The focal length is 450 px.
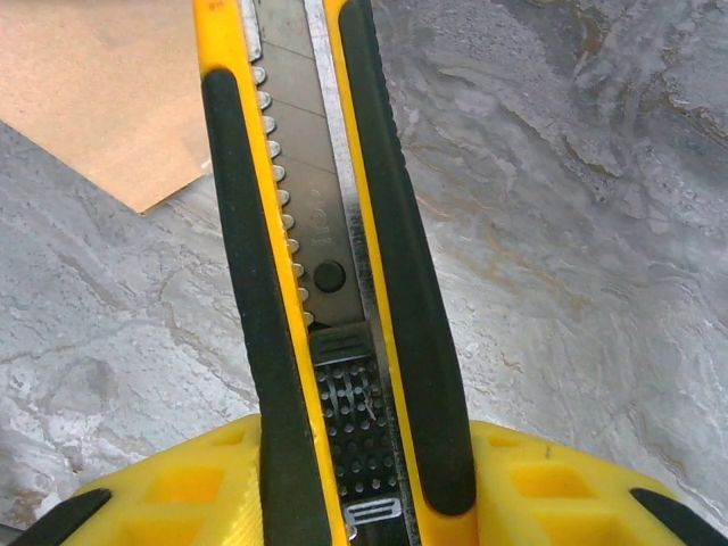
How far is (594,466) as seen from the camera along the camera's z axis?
68mm

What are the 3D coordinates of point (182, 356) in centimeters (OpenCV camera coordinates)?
(-9.5, 4.3, 23.1)

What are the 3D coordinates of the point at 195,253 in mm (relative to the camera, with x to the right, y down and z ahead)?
(-91, -11, 238)

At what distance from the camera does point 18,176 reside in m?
0.239

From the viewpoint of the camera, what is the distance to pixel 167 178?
8.57 inches

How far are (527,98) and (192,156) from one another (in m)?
0.189

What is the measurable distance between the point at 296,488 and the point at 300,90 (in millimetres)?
65

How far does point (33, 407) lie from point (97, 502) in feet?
0.705

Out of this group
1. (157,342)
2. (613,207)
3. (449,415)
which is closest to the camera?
(449,415)

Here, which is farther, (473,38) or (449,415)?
(473,38)

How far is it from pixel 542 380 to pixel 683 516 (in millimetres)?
191

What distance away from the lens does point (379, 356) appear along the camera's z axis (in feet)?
0.243

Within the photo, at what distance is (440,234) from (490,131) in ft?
0.224

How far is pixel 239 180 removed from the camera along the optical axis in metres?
0.070

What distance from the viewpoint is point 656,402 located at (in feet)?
0.784

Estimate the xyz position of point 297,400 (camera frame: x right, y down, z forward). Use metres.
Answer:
(-0.011, 0.020, 0.071)

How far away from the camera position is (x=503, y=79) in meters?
0.259

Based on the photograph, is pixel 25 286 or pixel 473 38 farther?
pixel 473 38

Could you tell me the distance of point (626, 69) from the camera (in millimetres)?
264

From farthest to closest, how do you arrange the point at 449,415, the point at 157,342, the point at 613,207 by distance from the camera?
the point at 613,207 > the point at 157,342 > the point at 449,415

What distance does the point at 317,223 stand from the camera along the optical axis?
0.243 feet

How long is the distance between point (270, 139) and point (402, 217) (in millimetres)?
26

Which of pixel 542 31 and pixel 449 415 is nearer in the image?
pixel 449 415
